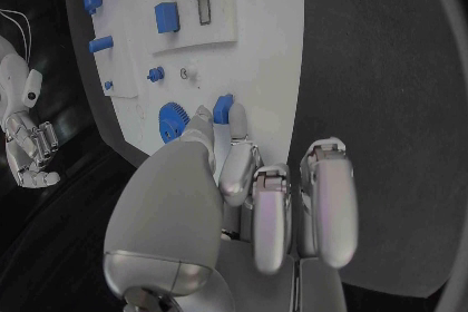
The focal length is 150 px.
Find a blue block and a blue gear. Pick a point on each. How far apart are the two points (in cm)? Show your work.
Blue block: pixel (166, 11), depth ≈ 11.0 cm
Blue gear: pixel (173, 119), depth ≈ 18.6 cm
Gap across the image ≈ 6.8 cm
Depth gap = 18.6 − 11.0 = 7.6 cm
Straight-line distance = √(gap across the image² + depth gap²) = √(6.8² + 7.6²) = 10.2 cm
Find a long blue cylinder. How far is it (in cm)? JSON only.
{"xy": [103, 44], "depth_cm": 17.4}
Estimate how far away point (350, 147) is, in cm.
9.9
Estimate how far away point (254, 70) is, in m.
0.118
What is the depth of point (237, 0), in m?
0.096
